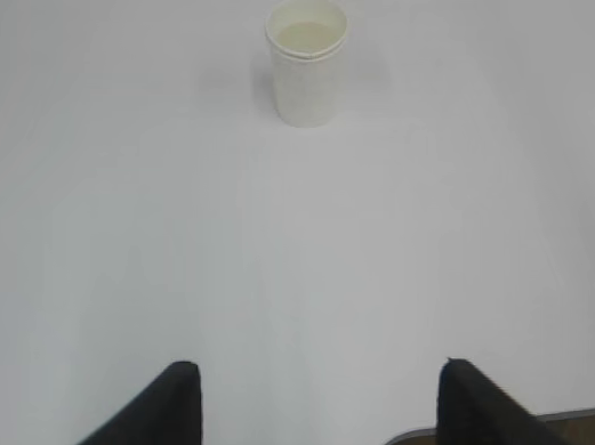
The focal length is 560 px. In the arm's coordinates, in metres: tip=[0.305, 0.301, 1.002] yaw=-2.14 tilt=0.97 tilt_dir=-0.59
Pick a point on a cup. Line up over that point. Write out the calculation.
Cup: at (307, 63)
Going straight down, the gripper lands: below the picture
Offset right in the picture ≈ 0.000 m
Offset up in the picture ≈ 0.331 m
Picture right, in the arm's axes = (cos(yaw), sin(yaw)) = (cos(-2.14), sin(-2.14)) = (-0.539, -0.842)
Picture up, in the arm's axes = (-sin(yaw), cos(yaw)) = (0.842, -0.539)
Move = offset right * picture right + offset up * picture up = 0.000 * (-0.539, -0.842) + 0.331 * (0.842, -0.539) = (0.279, -0.178) m
New position = tip + move = (0.305, 0.301) + (0.279, -0.178) = (0.584, 0.123) m
Distance to move = sqrt(0.279^2 + (-0.178)^2) = 0.331 m
Lined up before the move (within 0.02 m)? 0.331 >= 0.02, so no
